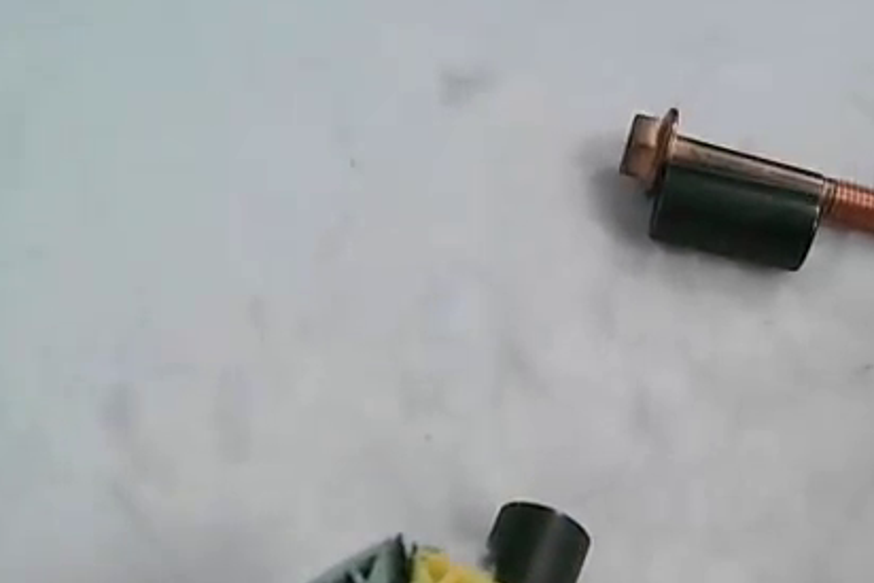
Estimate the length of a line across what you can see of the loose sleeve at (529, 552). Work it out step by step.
Actual size: about 1.7 cm
Edge pixels: (488, 536), (580, 573)
Apparent size = sqrt((580 - 488)^2 + (573 - 536)^2) = 99 px
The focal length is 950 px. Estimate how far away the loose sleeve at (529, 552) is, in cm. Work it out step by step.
Distance = focal length * actual size / apparent size = 950 * 1.7 / 99 = 16.3 cm
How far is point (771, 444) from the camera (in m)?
0.183
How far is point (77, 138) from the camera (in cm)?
22.0
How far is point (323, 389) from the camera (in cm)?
18.9
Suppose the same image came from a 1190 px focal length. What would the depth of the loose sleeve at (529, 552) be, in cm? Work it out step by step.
Distance = focal length * actual size / apparent size = 1190 * 1.7 / 99 = 20.4 cm
